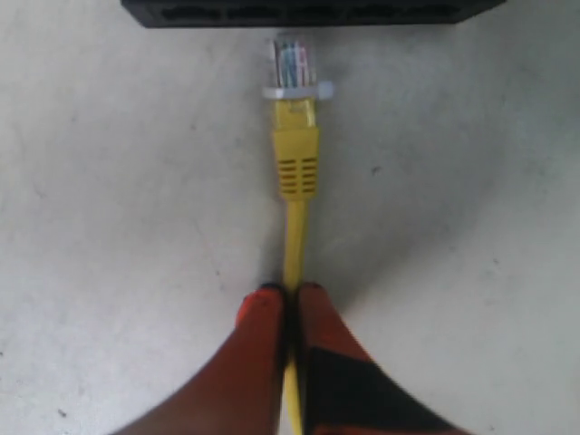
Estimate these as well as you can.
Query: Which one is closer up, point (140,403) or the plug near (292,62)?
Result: The plug near (292,62)
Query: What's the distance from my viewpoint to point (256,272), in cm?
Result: 12.4 centimeters
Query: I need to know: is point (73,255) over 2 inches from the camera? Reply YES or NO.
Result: YES
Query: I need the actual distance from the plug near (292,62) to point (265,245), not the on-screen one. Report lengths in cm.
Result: 4.9 centimeters
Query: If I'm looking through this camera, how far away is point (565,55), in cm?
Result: 12.5 centimeters
